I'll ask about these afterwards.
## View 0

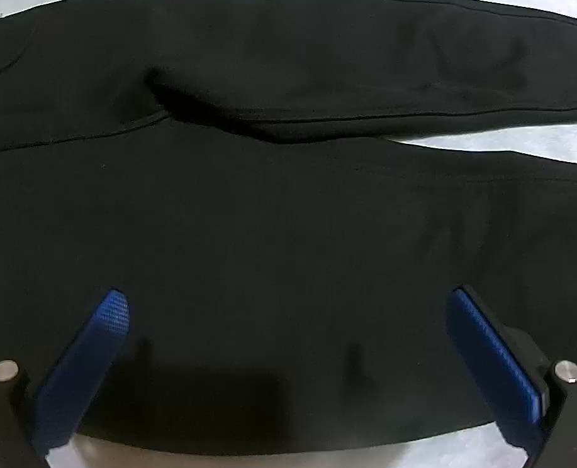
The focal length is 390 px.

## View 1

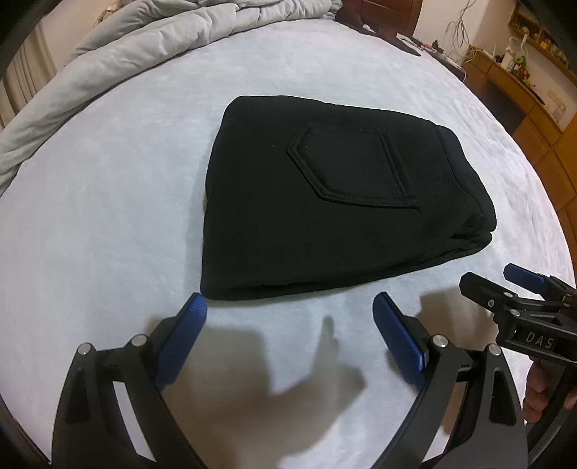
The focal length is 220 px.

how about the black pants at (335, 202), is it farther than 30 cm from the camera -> No
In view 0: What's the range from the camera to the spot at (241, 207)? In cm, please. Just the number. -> 22.0
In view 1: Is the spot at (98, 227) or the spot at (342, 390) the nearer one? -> spot at (342, 390)
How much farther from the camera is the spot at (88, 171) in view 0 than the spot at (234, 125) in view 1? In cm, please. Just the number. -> 6.4
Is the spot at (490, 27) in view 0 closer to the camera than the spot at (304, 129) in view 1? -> No
